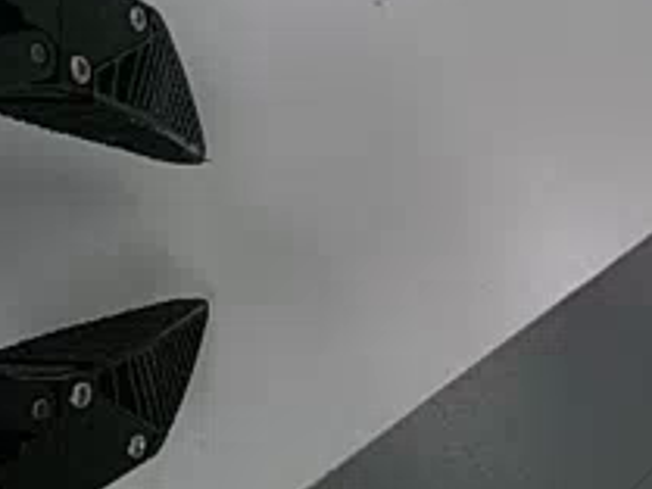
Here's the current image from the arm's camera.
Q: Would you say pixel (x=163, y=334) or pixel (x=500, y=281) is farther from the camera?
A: Pixel (x=500, y=281)
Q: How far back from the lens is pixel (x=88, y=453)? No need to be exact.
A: 147 mm
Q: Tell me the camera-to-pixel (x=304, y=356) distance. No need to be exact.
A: 218 mm
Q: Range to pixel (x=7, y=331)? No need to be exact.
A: 201 mm
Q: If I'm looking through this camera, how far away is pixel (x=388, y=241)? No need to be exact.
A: 237 mm
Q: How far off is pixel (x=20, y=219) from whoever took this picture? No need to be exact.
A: 210 mm
